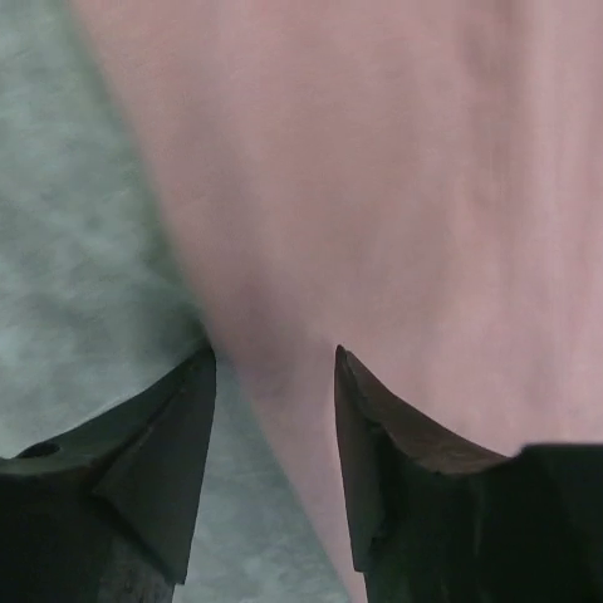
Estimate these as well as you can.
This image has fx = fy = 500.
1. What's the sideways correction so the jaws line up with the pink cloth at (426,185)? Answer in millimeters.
right by 45
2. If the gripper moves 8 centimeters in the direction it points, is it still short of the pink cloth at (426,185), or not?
no
